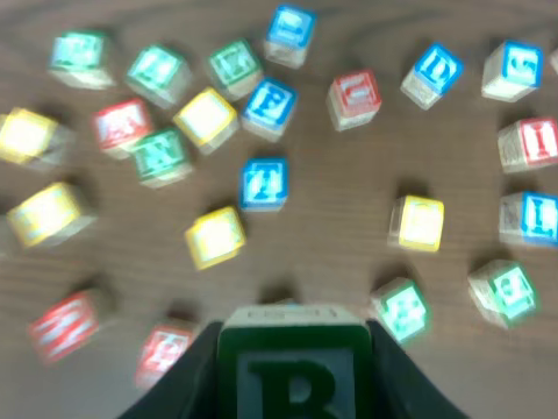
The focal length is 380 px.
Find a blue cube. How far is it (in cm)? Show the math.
Position in the image: (265, 187)
Endpoints: (265, 158), (265, 210)
Apparent size = 210 - 158 = 52 px
Actual size ≈ 3.8 cm
Depth = focal length * actual size / apparent size = 380 * 3.8 / 52 = 27.8 cm
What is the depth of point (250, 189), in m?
0.280
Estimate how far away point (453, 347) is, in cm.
30.3
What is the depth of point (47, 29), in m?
0.319
